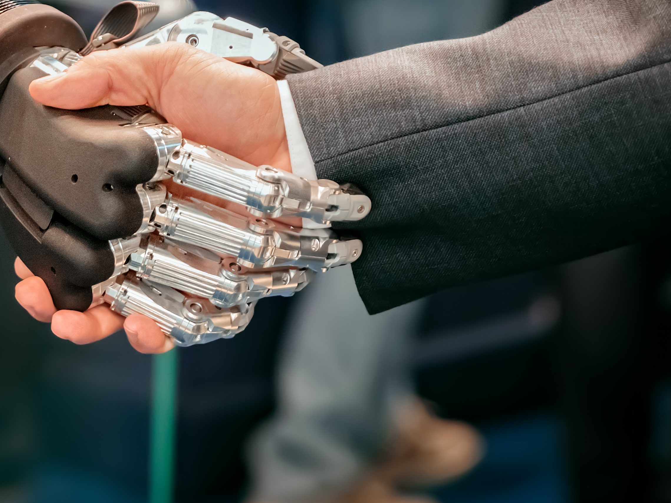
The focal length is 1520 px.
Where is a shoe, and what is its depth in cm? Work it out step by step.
Pixel: (429, 449)
Endpoints: (378, 467), (482, 440)
Span in pixels = √((482 − 378)² + (467 − 440)²) = 107 px
True span ≈ 18.0 cm
Distance from the camera = focal length × true span ÷ span in pixels = 1520 × 18.0 ÷ 107 = 255.7 cm
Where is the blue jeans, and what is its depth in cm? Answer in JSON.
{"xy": [332, 314], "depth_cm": 231.5}
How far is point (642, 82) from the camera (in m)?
1.29
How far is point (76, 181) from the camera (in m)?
1.26
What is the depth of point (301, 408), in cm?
233.3
